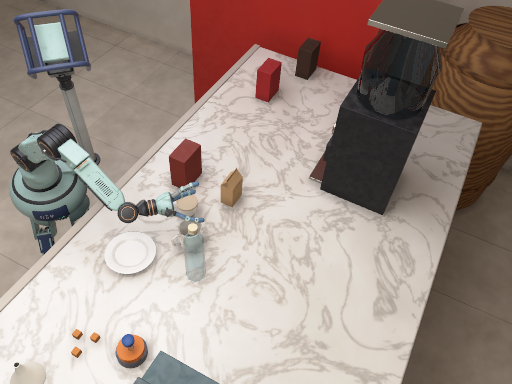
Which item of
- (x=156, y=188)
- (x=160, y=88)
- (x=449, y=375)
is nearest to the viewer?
(x=156, y=188)

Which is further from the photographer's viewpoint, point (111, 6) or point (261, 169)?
point (111, 6)

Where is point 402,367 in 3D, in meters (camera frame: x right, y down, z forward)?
(0.506, 0.606, 1.642)

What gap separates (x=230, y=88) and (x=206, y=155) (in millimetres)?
538

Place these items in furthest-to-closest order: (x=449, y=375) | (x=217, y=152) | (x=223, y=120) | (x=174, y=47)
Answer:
(x=174, y=47) > (x=449, y=375) > (x=223, y=120) > (x=217, y=152)

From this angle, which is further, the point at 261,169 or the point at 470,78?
the point at 470,78

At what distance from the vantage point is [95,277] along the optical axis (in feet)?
5.909

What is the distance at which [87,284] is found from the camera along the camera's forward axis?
5.840ft

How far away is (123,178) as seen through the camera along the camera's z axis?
2137 millimetres

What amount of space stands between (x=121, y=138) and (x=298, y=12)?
66.20 inches

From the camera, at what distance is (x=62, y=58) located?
160.6cm

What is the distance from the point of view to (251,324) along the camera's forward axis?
1714 millimetres

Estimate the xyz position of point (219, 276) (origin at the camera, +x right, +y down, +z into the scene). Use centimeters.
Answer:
(-14.1, 32.6, 183.6)

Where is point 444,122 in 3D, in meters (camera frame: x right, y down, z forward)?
(1.003, -0.370, 2.531)

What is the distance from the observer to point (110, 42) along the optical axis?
452.3 cm

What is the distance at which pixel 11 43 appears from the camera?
173.88 inches

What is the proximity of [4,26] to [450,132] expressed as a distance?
4.242 meters

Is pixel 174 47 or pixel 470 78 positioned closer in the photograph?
pixel 470 78

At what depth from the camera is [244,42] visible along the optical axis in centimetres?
313.4

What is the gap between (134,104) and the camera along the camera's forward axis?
3.946 meters

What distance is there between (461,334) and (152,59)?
3379mm

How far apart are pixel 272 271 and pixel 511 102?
1748mm

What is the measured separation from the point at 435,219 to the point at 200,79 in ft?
6.965
